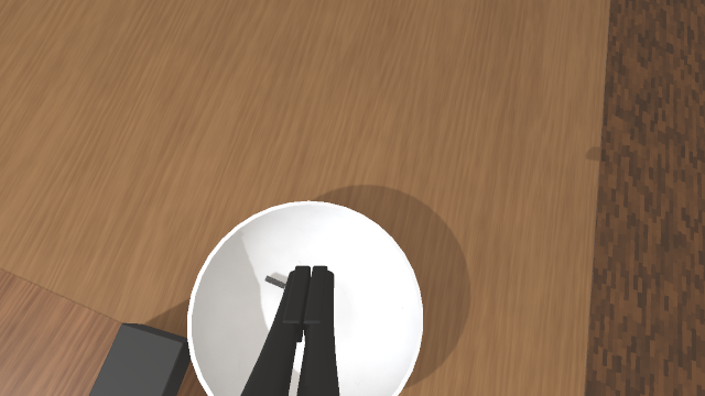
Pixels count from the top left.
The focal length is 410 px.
the point at (535,265) z distance from camera (centimetres)	35.7
depth of the bowl near (361,298) (centimetres)	33.1
Euclidean distance the bowl near (361,298) to the point at (673,358) (centimetres)	110.2
camera depth of the bolt near (275,282) (centimetres)	32.4
nearest pick (the point at (673,358), the point at (456,254))	point at (456,254)
closer one (the point at (545,14), the point at (218,209))	point at (218,209)
the point at (49,367) depth (from camera) (centimetres)	30.2
